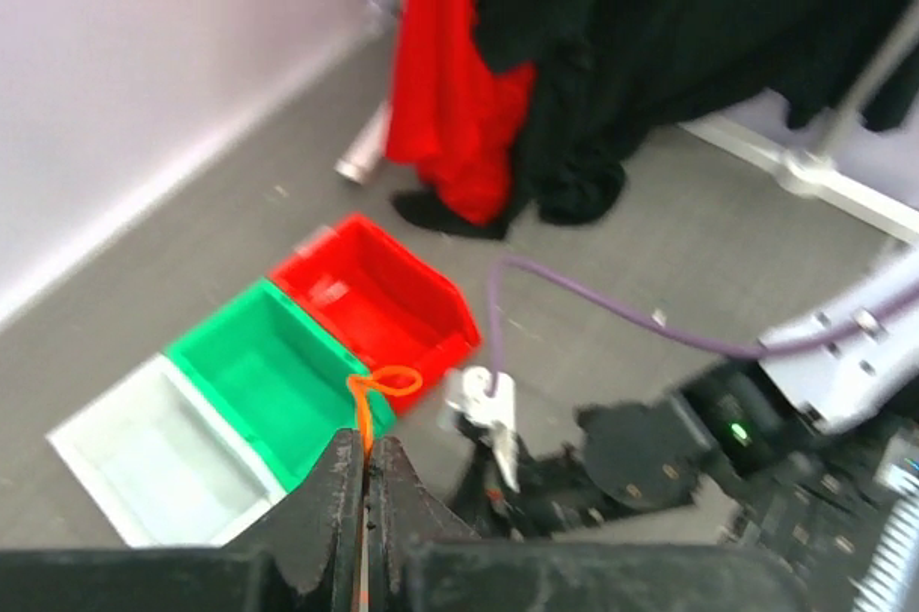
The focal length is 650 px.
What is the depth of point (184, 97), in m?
0.77
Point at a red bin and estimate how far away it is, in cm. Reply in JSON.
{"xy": [388, 305], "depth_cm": 70.7}
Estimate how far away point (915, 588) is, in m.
0.55
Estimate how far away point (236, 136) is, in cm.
84.7
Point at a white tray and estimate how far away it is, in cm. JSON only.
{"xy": [178, 483], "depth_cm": 61.4}
